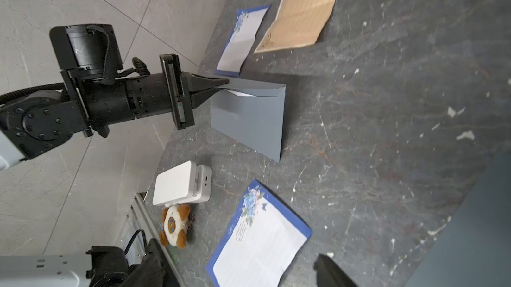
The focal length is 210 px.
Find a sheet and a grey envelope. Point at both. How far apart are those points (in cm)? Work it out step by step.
Sheet: at (266, 235), depth ≈ 30.2 cm
Grey envelope: at (247, 117), depth ≈ 36.4 cm
Difference across the image ≈ 16.4 cm
Depth difference = 36.4 - 30.2 = 6.2 cm
Distance = sqrt(difference across the image^2 + depth difference^2) = sqrt(16.4^2 + 6.2^2) = 17.5 cm
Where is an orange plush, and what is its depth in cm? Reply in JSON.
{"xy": [175, 215], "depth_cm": 42.0}
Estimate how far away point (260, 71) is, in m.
0.428
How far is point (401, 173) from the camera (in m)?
0.216
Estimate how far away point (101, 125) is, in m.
0.280
